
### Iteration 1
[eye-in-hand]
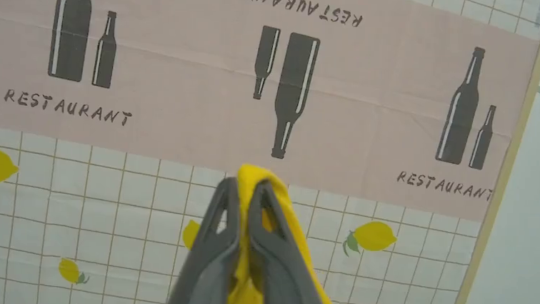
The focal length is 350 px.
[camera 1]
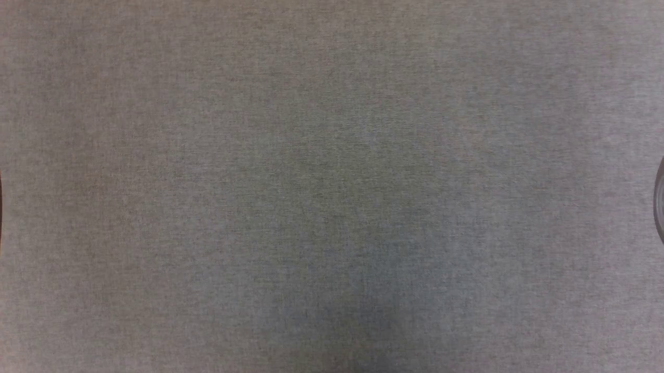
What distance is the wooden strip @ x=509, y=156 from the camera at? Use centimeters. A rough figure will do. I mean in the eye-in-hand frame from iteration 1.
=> 61
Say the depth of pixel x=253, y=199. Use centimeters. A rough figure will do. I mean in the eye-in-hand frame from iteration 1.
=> 9

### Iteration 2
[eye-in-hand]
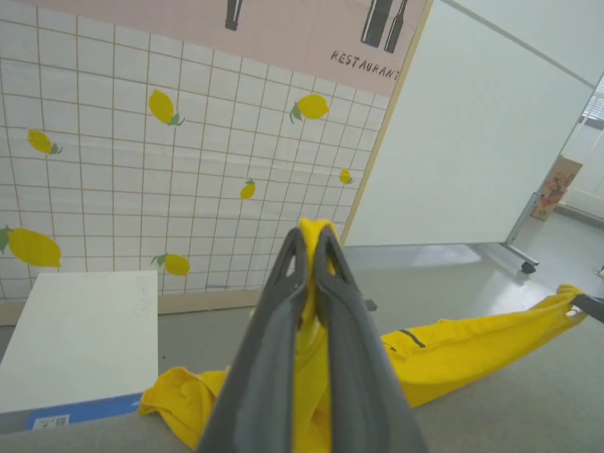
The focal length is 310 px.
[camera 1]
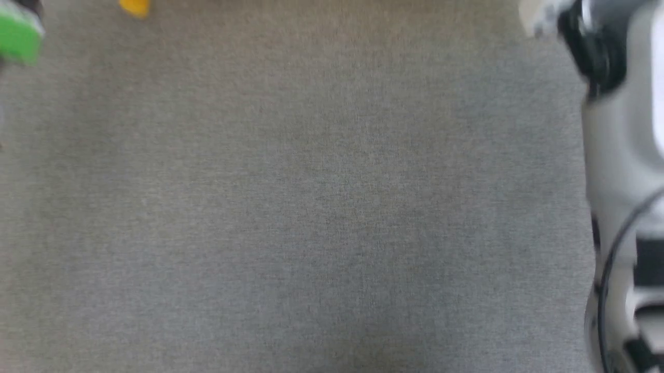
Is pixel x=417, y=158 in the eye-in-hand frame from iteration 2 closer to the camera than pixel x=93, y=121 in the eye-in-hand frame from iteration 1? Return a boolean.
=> false
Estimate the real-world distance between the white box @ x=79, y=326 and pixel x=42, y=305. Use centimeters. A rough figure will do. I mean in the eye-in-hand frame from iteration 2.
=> 9
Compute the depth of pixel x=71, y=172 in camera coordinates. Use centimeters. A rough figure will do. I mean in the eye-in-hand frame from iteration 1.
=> 47
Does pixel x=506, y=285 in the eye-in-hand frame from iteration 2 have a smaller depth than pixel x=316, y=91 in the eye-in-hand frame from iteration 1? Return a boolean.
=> false
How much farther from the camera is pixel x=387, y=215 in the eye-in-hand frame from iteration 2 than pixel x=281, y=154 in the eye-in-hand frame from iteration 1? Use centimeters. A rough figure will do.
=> 61
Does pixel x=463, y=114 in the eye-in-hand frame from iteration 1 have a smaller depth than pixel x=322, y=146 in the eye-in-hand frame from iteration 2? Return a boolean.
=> true
